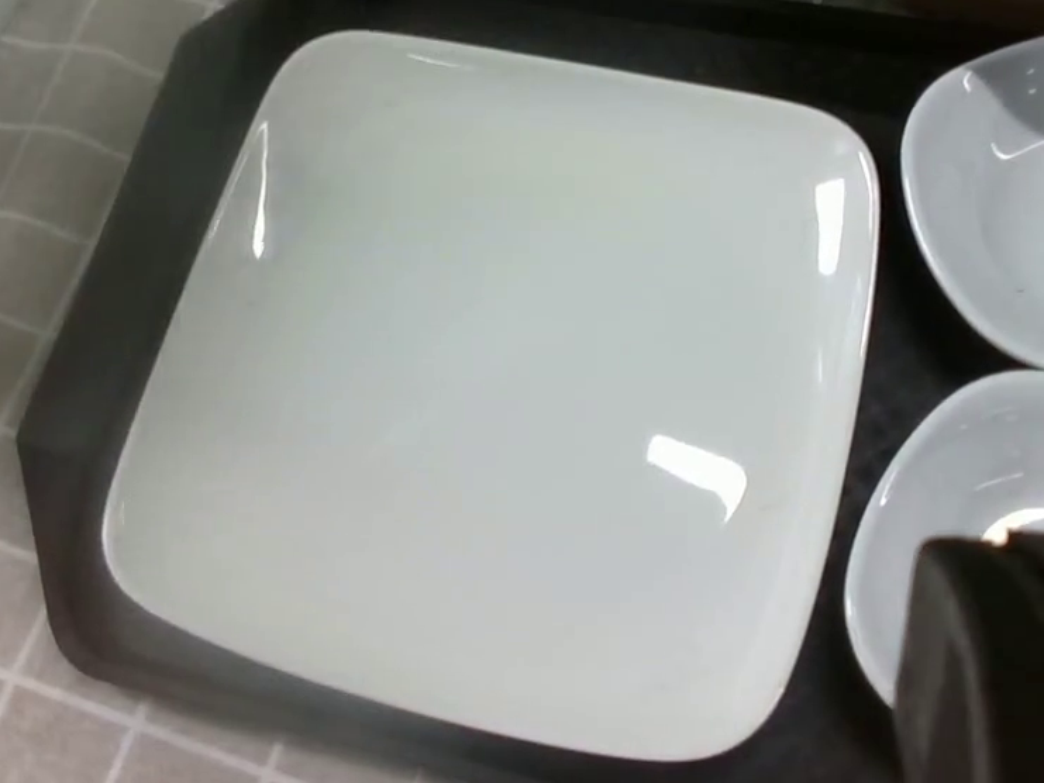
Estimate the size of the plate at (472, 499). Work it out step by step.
Actual span: about 24.2 cm
Opposite edges: (172, 319), (844, 461)
Span in pixels = sqrt((844 - 172)^2 + (461 - 319)^2) = 687 px
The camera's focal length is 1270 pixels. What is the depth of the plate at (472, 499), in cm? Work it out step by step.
Depth = focal length * actual span / span in pixels = 1270 * 24.2 / 687 = 44.7 cm
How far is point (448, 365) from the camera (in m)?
0.458
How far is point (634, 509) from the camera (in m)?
0.429
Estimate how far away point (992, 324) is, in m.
0.422
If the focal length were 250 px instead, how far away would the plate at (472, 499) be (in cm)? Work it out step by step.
Depth = focal length * actual span / span in pixels = 250 * 24.2 / 687 = 8.8 cm
